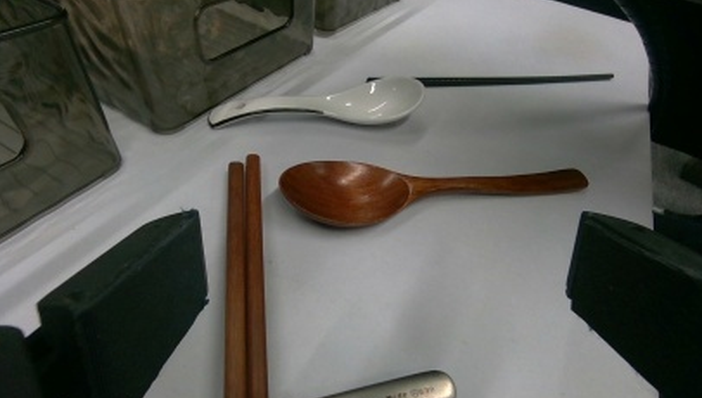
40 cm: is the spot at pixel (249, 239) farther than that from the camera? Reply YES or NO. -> NO.
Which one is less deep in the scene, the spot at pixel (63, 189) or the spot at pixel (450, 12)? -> The spot at pixel (63, 189).
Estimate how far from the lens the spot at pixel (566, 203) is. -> 22.3 cm.
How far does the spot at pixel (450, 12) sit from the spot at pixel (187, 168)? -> 33.5 cm.
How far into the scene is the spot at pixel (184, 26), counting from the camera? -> 19.0 cm.
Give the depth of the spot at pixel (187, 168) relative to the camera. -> 20.2 cm.
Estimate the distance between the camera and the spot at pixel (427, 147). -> 24.1 cm.
